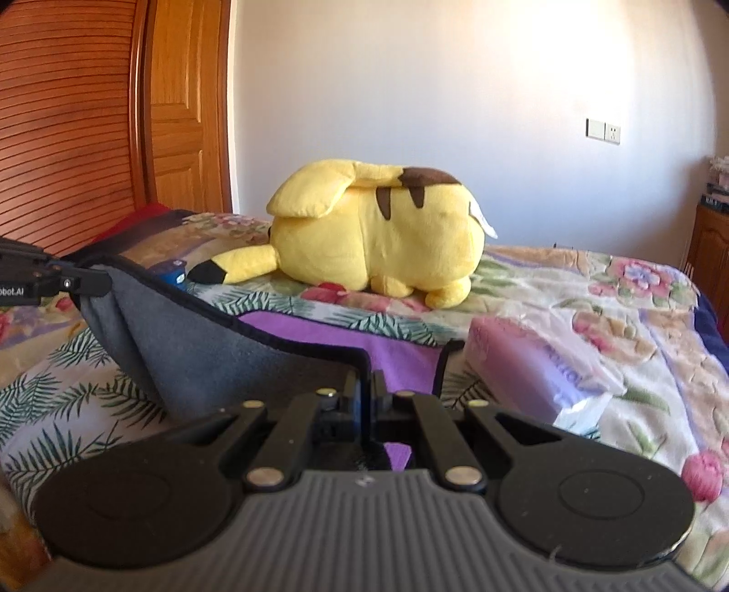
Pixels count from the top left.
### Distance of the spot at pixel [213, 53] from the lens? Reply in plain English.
Around 136.8 centimeters.

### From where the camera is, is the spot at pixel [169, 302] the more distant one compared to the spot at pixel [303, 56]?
no

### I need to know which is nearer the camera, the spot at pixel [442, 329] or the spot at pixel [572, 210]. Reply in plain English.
It looks like the spot at pixel [442, 329] is nearer.

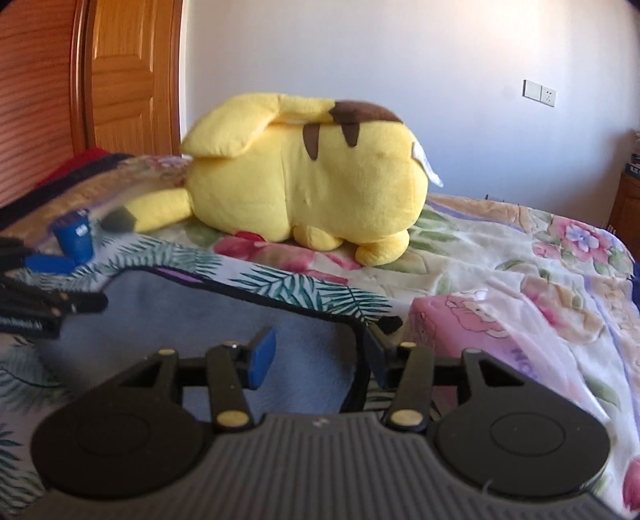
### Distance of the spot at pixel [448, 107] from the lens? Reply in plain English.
Around 111.3 centimeters.

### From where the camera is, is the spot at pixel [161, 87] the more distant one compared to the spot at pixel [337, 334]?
yes

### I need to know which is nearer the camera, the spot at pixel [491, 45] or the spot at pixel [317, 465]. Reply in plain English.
It looks like the spot at pixel [317, 465] is nearer.

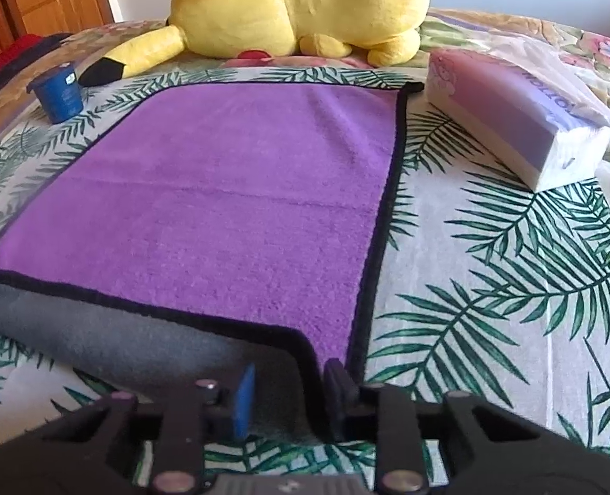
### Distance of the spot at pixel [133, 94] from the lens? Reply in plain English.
Around 43.2 centimeters.

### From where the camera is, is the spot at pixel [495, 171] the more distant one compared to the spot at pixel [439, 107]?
no

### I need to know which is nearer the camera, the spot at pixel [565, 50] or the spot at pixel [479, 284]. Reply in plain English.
It looks like the spot at pixel [479, 284] is nearer.

